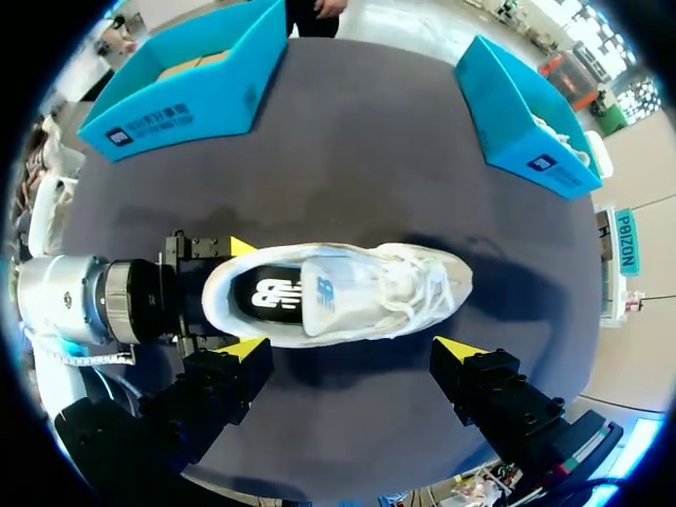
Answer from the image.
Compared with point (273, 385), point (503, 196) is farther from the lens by 8.8 centimetres.
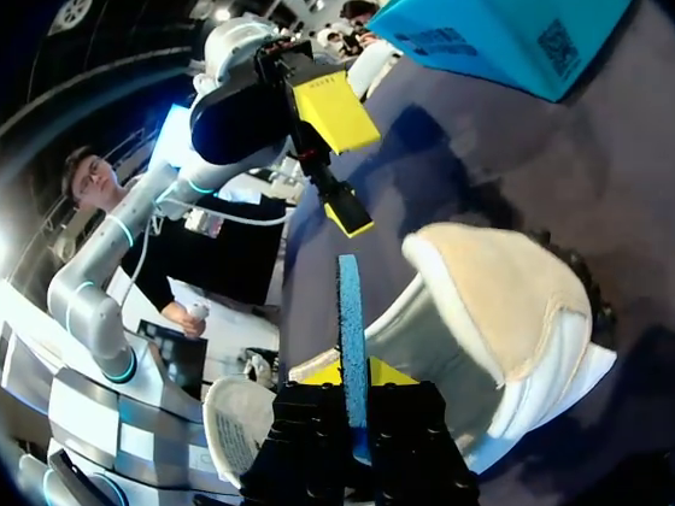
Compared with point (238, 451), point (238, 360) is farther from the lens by 205.8 centimetres.
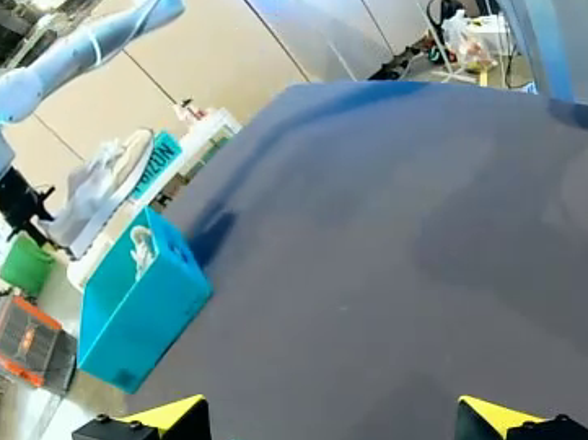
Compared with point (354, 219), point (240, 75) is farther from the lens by 172.2 centimetres.
